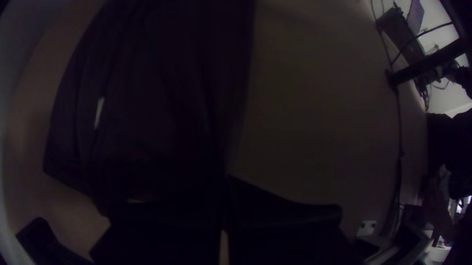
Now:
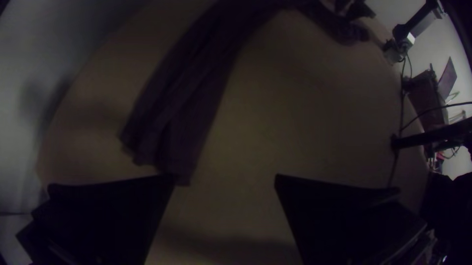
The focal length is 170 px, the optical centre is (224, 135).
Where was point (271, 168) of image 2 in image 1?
[249, 149]
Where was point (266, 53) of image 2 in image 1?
[200, 0]
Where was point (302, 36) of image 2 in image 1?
out of view
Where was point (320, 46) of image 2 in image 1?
out of view
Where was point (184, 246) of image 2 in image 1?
out of view
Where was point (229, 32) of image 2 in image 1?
out of view
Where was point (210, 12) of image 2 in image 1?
out of view
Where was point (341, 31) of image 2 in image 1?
out of view
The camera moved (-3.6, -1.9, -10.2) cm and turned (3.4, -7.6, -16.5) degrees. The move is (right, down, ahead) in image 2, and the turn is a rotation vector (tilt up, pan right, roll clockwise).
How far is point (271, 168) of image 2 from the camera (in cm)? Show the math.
Same point in image 1: (249, 149)
Lens distortion: small
Without the rotation = (249, 149) rotated by (-3.4, 7.6, 16.5) degrees = (266, 170)
Disparity in x = 266 − 271 = -5 px, too small to triangulate
Estimated depth ≈ 25.3 cm
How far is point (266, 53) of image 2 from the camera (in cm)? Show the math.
Same point in image 1: (200, 0)
Lens distortion: too large to triangulate
Estimated depth ≈ 29.0 cm
